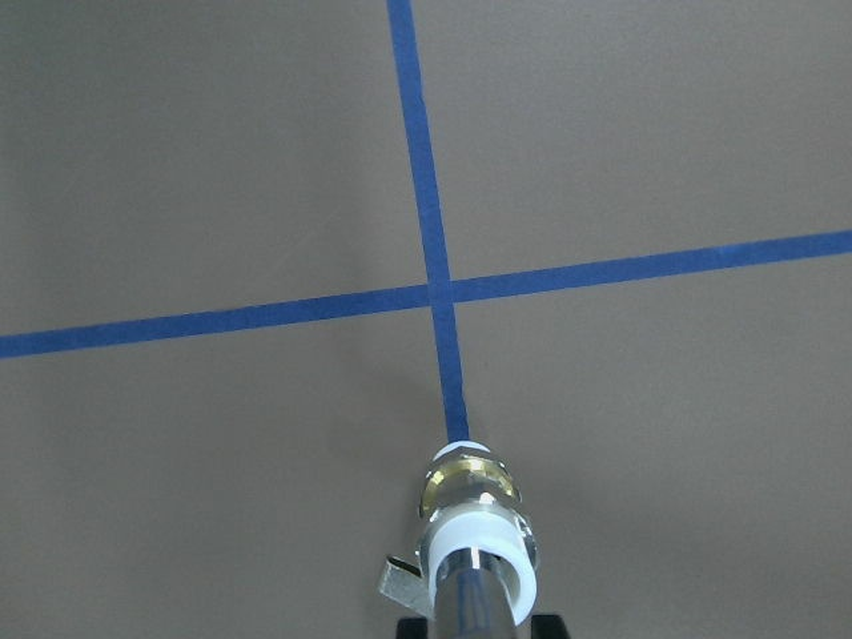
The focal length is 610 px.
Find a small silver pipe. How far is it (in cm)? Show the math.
Location: (471, 598)
Edges: (437, 593), (507, 593)
Apparent size = 507 - 437 = 70 px
Physical size ≈ 2.0 cm
Distance from the camera = focal length × physical size / apparent size = 610 × 2.0 / 70 = 17.4 cm
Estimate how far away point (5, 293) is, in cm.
27.5
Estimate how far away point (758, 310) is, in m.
0.27
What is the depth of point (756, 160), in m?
0.26
